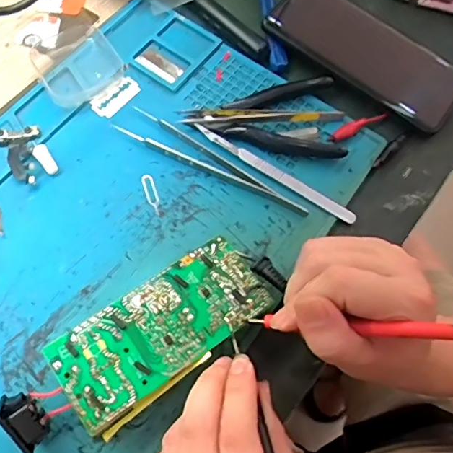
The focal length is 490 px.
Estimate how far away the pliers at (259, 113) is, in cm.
38.1
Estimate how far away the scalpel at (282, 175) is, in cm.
36.5
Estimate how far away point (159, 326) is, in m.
0.295
